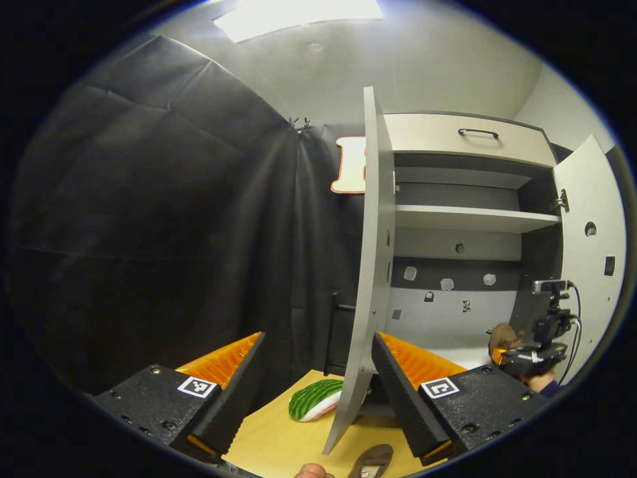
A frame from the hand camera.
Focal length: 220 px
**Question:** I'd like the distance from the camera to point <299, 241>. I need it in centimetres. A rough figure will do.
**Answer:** ~91 cm.

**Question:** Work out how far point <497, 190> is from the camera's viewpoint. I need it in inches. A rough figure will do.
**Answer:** ~20 in.

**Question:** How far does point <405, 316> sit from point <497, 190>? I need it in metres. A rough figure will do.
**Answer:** ~0.58 m.

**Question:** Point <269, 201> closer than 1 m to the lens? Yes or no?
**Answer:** Yes.

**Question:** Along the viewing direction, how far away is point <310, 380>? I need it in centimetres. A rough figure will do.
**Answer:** ~75 cm.

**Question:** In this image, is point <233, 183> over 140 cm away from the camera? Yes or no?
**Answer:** No.

